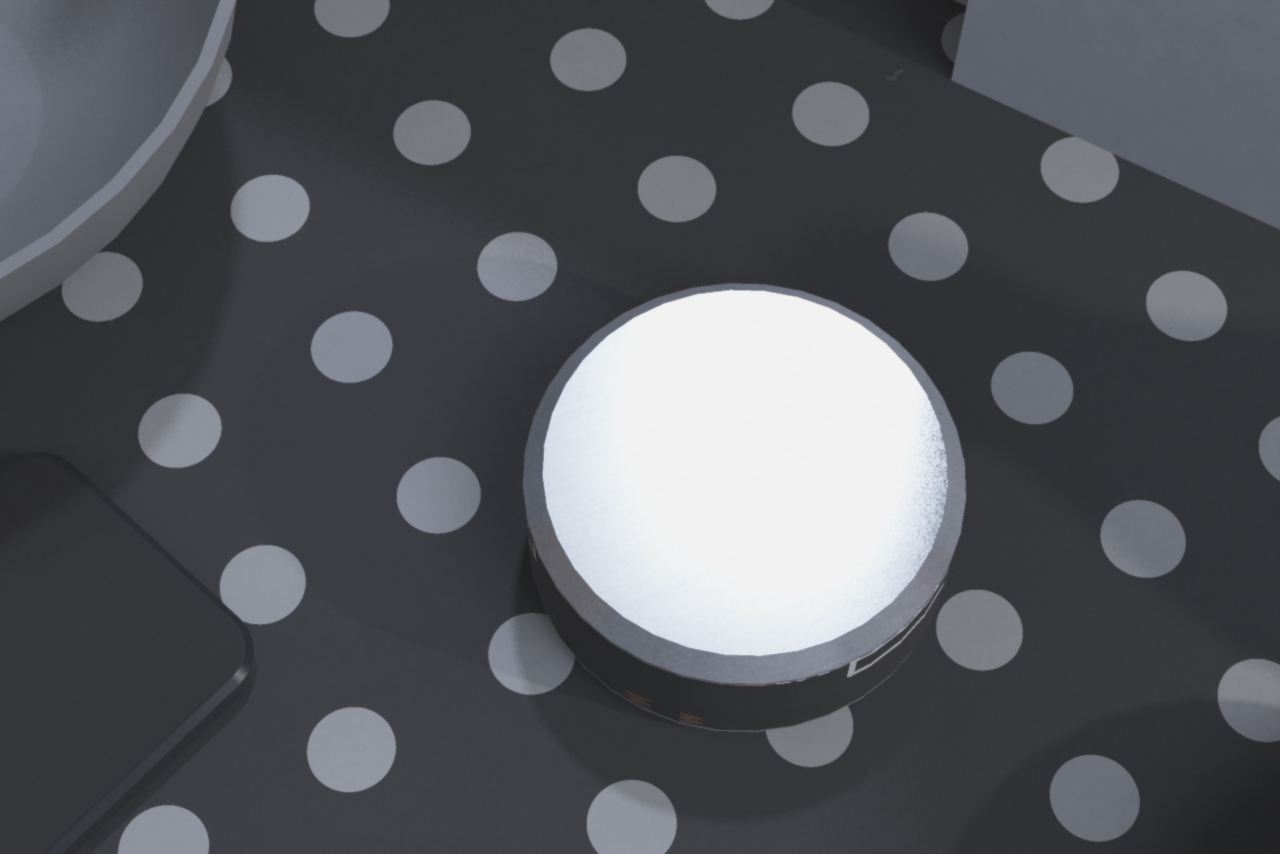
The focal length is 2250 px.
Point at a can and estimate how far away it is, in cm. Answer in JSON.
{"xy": [742, 505], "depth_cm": 42.5}
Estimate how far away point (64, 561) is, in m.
0.448
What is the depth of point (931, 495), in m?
0.426
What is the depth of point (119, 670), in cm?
43.8
